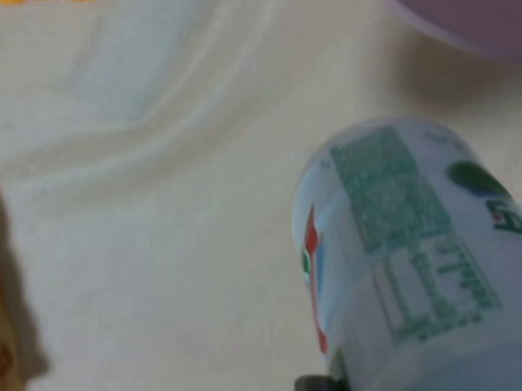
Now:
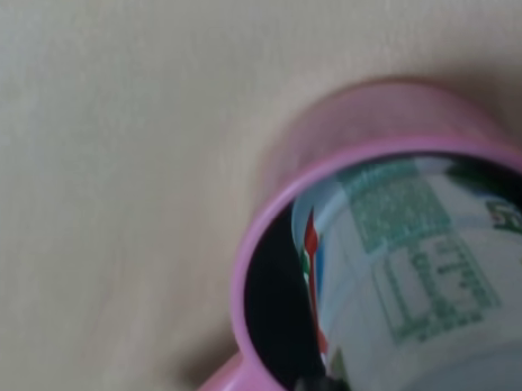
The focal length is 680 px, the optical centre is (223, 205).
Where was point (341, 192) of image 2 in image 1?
moved
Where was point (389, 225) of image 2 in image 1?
moved
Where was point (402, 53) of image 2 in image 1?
out of view
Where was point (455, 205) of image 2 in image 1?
moved
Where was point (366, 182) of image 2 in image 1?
moved
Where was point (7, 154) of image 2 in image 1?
out of view
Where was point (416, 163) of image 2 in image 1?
moved
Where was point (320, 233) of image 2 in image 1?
moved
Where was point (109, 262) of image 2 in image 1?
out of view
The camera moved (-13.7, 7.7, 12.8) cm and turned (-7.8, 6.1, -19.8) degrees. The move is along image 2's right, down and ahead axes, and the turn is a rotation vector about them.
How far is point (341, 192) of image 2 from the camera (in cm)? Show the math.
Same point in image 1: it moved, so can't triangulate
Depth by eye ≈ 14.6 cm
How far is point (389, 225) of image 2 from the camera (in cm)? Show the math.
Same point in image 1: it moved, so can't triangulate
Depth by eye ≈ 12.9 cm
